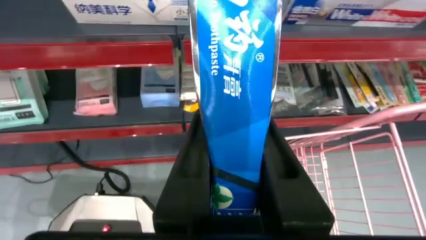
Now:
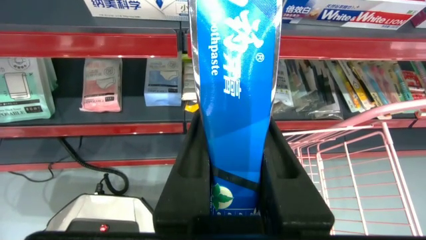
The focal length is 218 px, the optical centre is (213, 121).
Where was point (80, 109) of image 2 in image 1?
[74, 112]
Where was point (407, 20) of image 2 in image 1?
[424, 17]
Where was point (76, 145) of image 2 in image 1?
[74, 147]
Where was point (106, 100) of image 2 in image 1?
[101, 102]
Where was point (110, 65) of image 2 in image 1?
hidden
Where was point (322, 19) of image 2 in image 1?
[331, 18]
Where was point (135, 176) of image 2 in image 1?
[136, 174]
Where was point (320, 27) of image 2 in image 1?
[328, 27]
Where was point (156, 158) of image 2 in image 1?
[156, 156]
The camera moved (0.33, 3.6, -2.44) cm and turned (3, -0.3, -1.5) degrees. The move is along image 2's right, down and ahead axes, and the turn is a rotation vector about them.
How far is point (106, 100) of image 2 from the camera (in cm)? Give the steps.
In image 1: (101, 102)
Lens distortion: small
Corrected for the turn = (101, 102) rotated by (-3, 0.3, 1.5) degrees = (103, 111)
Disparity in y = 111 - 100 = 11 px
Pixels from centre = 111 - 121 = -10 px
Depth = (focal length * move down - pixels from centre * move ahead) / disparity = (218 * 3.6 - (-10) * (-2.44)) / 11 = (784.8 - 24.4) / 11 = 760.4 / 11 = 69.1 cm
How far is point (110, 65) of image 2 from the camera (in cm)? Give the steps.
In image 1: hidden, so can't triangulate
Estimated depth ≈ 72.3 cm
